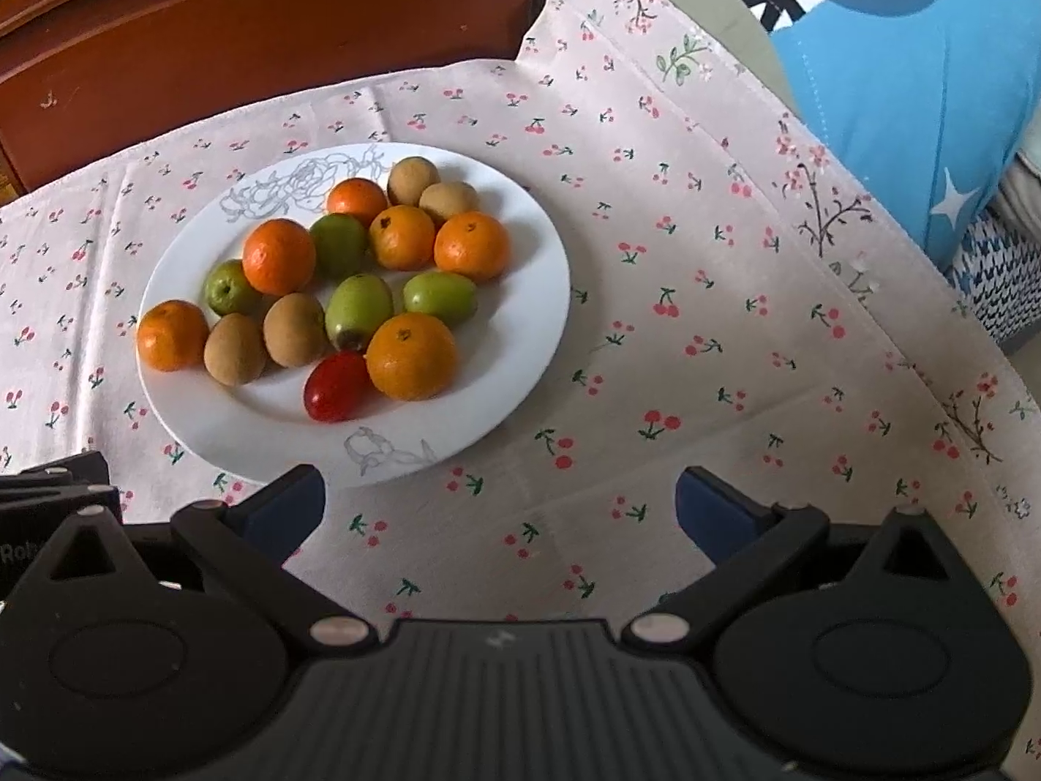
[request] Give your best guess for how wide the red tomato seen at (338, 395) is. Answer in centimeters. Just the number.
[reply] 2.7
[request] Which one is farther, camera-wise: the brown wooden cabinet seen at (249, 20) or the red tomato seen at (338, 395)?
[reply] brown wooden cabinet
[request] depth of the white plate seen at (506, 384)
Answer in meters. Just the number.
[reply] 0.207
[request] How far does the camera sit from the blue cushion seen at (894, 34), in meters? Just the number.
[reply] 0.132
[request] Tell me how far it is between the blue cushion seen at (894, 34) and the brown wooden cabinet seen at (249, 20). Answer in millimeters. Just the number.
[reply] 361
